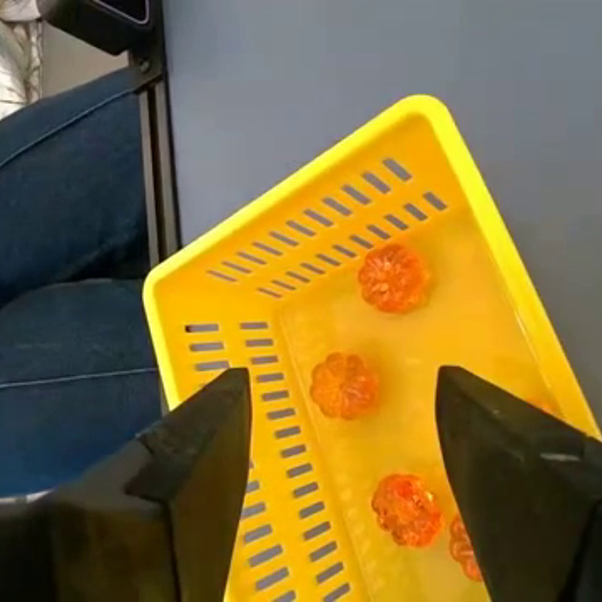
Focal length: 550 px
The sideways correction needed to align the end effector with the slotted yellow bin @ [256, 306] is 2.7 cm left.
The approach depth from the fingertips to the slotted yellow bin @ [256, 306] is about 9.9 cm.
